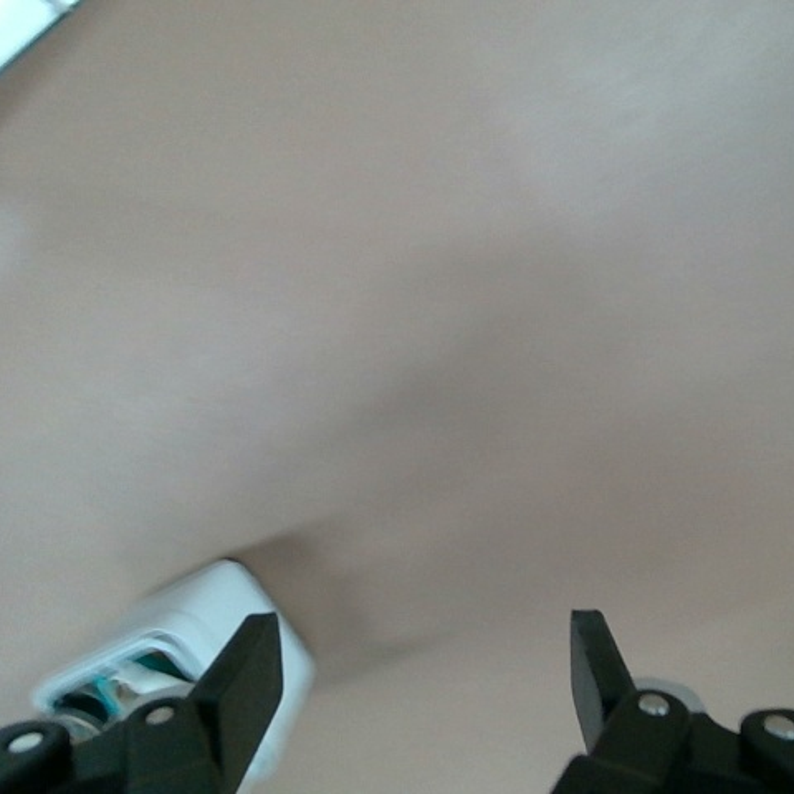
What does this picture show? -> A close view of a plain beige surface with two black gripper fingers at the bottom, a white rounded container with things inside behind the left one, and a bright pale corner of something at the top left.
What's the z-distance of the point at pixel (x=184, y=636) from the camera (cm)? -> 48.3 cm
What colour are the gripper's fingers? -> The gripper's fingers are black.
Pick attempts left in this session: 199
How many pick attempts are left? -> 199 pick attempts
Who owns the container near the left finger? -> The photo can't tell me that.
